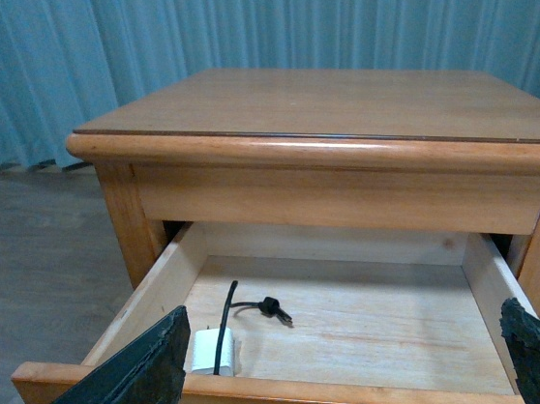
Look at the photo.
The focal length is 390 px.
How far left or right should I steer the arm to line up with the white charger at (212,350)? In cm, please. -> left 9.5
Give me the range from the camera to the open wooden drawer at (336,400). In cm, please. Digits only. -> 21.7
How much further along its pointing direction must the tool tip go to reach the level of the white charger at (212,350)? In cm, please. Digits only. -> 16.9
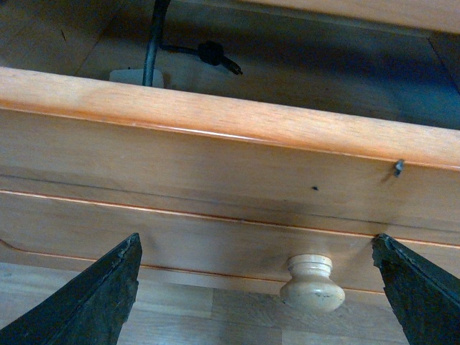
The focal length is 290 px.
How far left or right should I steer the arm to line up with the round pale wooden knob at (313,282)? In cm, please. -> right 2.0
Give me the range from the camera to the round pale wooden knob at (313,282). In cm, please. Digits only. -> 9.8
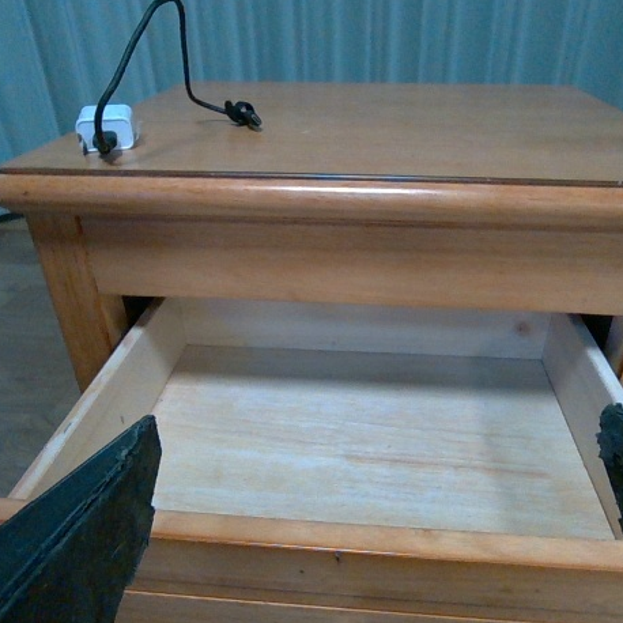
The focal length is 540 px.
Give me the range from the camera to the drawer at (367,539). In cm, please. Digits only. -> 22.2
